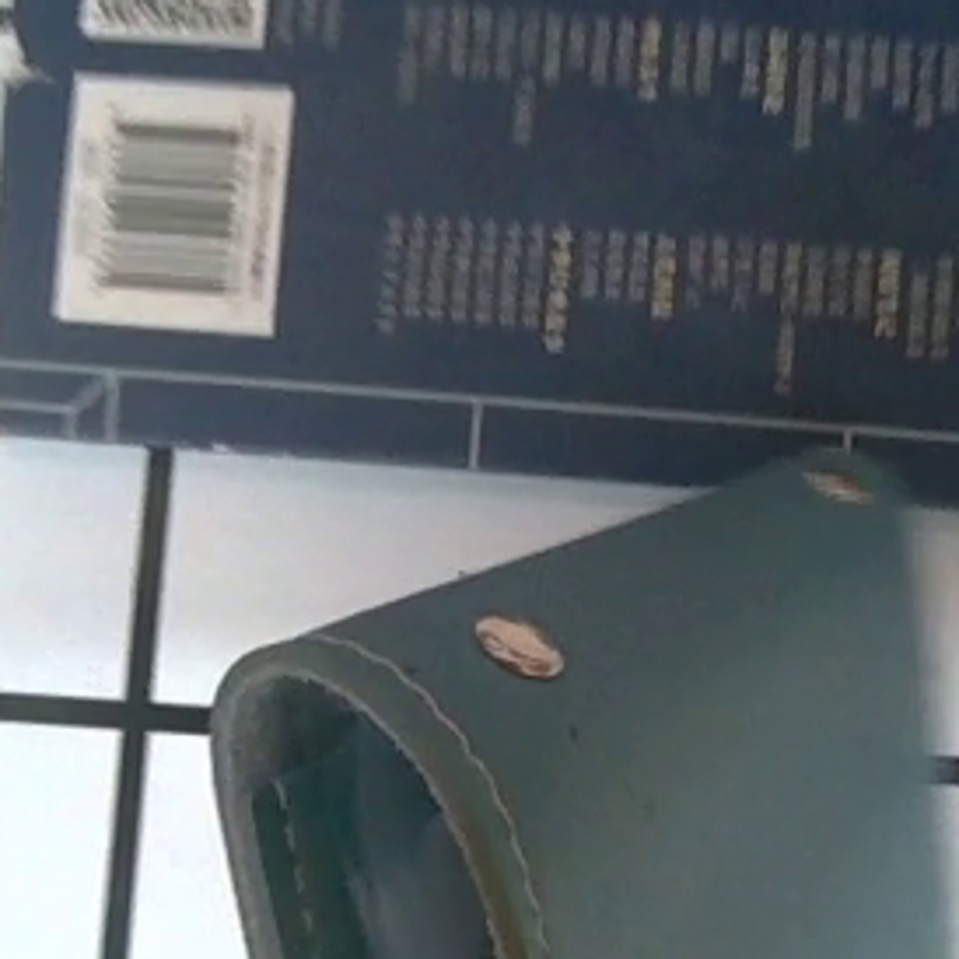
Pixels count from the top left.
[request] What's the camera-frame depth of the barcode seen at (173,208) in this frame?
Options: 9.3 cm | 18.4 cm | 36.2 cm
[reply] 18.4 cm
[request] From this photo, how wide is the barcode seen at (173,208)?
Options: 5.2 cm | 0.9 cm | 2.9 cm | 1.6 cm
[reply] 2.9 cm
